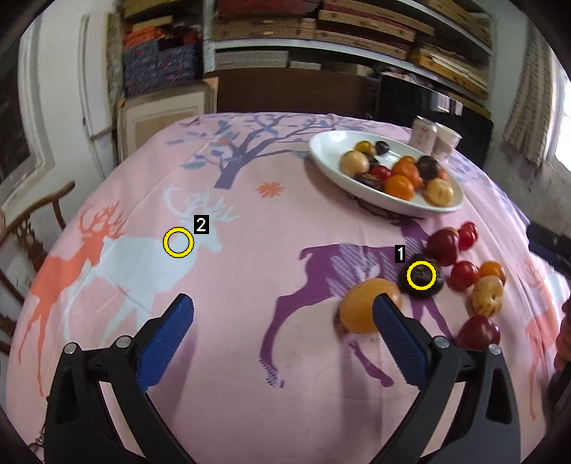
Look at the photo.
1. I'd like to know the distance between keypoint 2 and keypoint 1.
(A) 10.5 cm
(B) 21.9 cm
B
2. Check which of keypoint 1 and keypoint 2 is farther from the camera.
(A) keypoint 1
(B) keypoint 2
B
